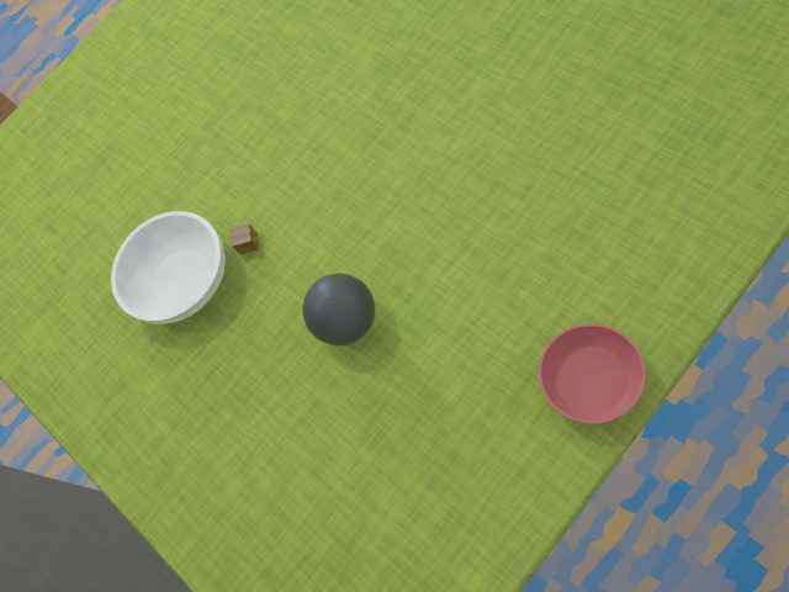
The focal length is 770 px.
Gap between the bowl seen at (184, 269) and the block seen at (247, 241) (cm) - 1 cm
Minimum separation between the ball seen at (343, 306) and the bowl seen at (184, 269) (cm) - 10 cm
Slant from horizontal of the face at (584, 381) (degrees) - 0°
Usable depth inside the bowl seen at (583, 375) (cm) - 2 cm
